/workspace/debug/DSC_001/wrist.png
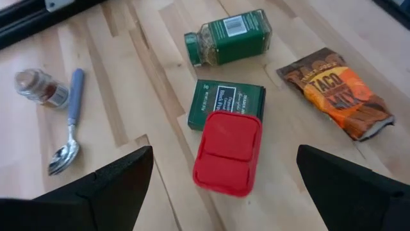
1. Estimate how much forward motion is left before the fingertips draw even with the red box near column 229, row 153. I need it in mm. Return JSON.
{"answer_mm": 46}
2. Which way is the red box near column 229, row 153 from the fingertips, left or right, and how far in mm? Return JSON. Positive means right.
{"right_mm": 7}
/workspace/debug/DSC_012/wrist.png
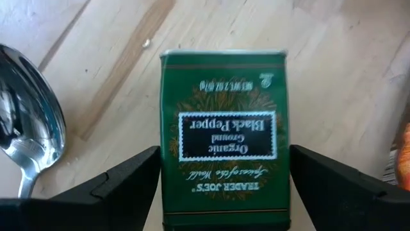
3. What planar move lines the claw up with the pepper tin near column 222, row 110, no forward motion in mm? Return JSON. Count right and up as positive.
{"right_mm": -3, "up_mm": 28}
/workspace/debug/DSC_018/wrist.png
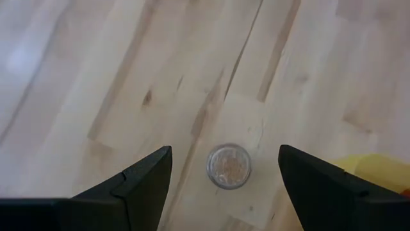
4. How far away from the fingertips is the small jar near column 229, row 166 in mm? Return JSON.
{"answer_mm": 67}
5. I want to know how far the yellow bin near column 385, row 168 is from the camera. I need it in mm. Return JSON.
{"answer_mm": 162}
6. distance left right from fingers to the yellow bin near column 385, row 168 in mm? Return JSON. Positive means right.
{"right_mm": 130}
